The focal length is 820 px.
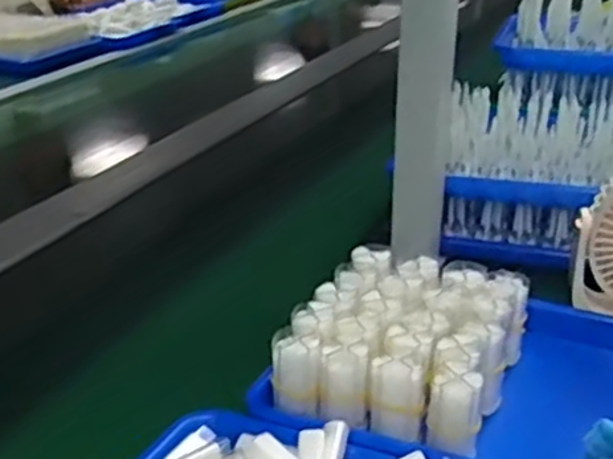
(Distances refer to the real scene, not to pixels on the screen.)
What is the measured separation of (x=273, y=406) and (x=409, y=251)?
0.812 ft

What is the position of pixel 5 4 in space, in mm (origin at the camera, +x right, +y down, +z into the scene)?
(-715, -524, 2062)

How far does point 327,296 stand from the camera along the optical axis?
2.095 feet

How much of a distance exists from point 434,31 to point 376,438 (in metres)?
0.363

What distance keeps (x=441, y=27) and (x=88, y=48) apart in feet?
3.749

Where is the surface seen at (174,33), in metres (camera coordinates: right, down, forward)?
(-0.287, -0.417, 1.871)

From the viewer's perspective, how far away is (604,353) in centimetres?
69.1

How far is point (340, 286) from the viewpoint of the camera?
65.7 centimetres

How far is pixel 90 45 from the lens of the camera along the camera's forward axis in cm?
172.1

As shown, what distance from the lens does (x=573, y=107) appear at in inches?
36.20

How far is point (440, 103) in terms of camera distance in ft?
2.480

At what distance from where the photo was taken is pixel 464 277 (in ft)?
2.178

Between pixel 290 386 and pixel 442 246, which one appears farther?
pixel 442 246

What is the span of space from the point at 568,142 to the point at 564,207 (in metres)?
0.088

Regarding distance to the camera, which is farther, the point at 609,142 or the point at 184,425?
the point at 609,142

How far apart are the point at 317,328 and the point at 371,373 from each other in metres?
0.062

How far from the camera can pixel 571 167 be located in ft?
2.697

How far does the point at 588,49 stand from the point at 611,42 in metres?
0.027

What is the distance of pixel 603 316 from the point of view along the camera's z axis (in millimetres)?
693

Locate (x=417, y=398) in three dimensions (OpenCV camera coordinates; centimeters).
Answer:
(7.6, 11.6, 54.6)

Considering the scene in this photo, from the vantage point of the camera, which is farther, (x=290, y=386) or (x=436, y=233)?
(x=436, y=233)
